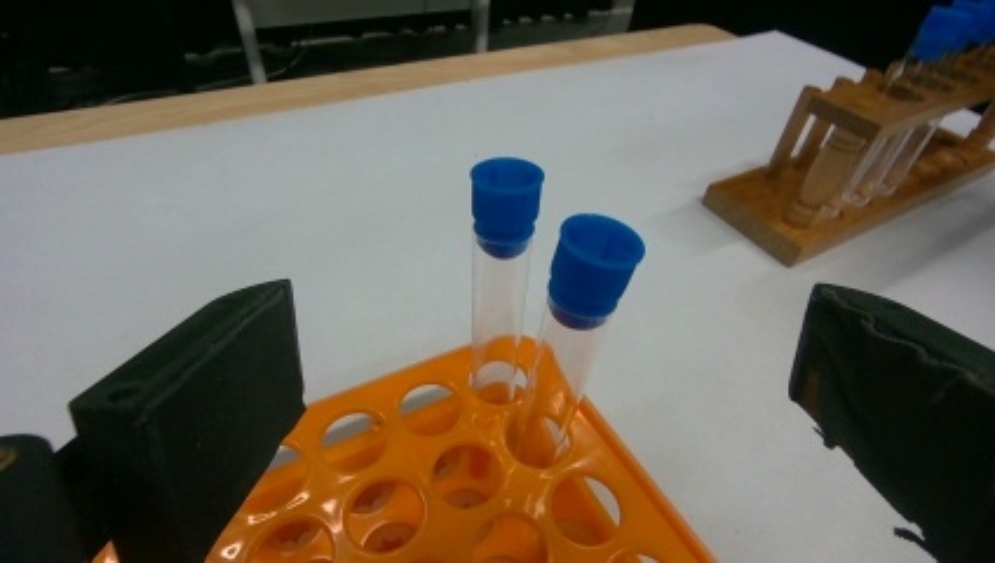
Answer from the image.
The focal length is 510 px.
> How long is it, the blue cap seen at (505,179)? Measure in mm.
Around 23mm.
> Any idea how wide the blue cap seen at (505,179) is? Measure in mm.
Around 15mm.
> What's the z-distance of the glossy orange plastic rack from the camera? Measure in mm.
Around 133mm.
